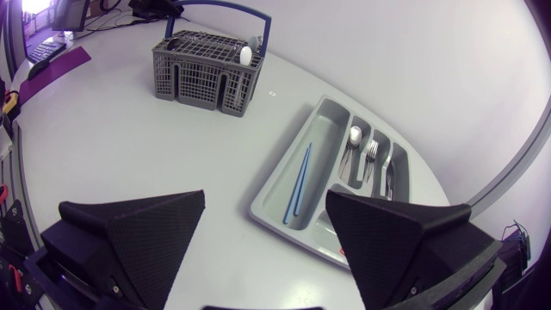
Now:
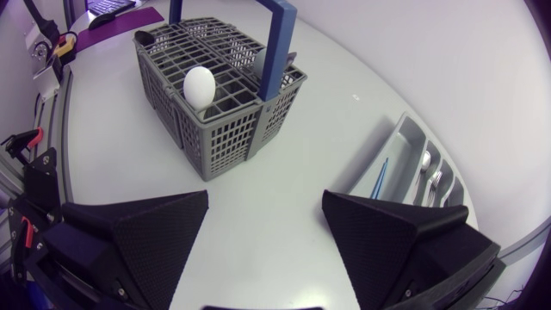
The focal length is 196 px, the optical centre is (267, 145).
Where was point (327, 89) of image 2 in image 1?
hidden
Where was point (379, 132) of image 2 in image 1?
[299, 119]
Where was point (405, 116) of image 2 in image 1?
[324, 99]
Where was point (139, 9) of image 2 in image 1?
[69, 50]
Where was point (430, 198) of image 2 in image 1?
[369, 170]
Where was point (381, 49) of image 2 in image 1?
[298, 41]
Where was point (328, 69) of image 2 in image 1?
hidden
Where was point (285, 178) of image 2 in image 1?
[206, 182]
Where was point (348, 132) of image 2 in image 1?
[265, 127]
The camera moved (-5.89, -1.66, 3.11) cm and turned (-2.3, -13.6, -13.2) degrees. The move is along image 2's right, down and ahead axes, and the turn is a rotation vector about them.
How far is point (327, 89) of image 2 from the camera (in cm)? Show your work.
In image 1: hidden, so can't triangulate
Depth by eye ≈ 44.0 cm
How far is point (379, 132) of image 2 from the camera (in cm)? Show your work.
In image 1: (299, 119)
Lens distortion: too large to triangulate
Depth by eye ≈ 40.1 cm
